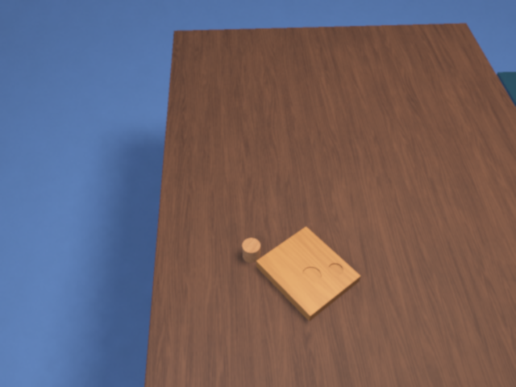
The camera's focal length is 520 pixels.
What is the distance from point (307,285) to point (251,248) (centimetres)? 14
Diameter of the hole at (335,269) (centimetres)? 3
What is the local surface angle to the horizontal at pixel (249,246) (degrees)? 0
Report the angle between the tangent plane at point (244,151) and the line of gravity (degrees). 90
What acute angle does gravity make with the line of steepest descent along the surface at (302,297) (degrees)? 90
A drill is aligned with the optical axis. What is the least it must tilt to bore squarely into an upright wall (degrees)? 49
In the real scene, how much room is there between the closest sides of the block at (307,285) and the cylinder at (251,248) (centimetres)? 1
